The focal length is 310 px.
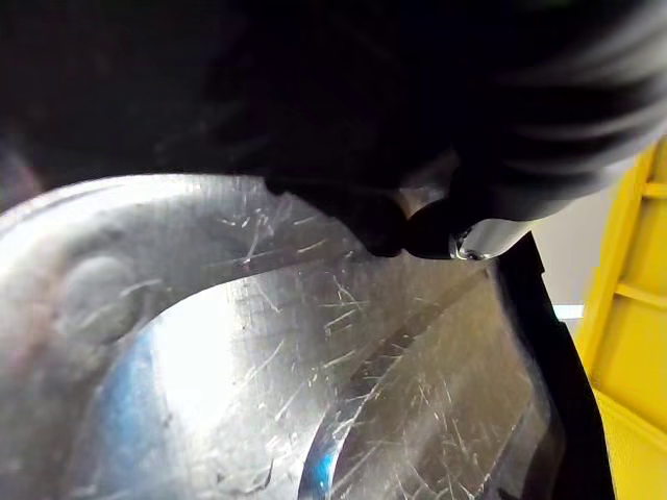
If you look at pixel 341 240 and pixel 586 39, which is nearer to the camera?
pixel 586 39

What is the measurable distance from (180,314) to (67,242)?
27mm

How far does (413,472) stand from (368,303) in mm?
54

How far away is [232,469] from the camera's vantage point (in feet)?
0.24

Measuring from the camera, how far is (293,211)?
88 millimetres

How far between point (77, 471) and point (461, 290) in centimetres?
12.2

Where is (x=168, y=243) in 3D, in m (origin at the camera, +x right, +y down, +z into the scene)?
(-0.040, -0.004, 0.073)

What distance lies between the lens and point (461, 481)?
0.11 metres

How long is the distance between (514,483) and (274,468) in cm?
9.6

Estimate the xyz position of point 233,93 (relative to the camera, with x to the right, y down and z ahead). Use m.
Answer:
(-0.024, -0.038, 0.070)

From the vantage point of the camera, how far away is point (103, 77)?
6.0 cm

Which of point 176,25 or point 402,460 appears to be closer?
point 176,25

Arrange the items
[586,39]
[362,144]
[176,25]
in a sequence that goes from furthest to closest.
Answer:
[362,144]
[176,25]
[586,39]

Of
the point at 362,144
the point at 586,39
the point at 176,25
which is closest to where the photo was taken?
the point at 586,39

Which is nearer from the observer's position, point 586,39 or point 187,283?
point 586,39

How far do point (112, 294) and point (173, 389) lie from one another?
0.082 feet

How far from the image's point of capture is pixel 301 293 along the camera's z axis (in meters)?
0.09

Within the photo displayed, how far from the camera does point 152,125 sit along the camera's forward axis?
0.07 m

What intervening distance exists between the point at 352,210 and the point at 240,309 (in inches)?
1.70

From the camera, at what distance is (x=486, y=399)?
0.405ft

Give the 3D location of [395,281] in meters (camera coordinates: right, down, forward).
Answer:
(0.019, 0.007, 0.107)

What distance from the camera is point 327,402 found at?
0.09 metres

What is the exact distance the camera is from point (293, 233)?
88mm
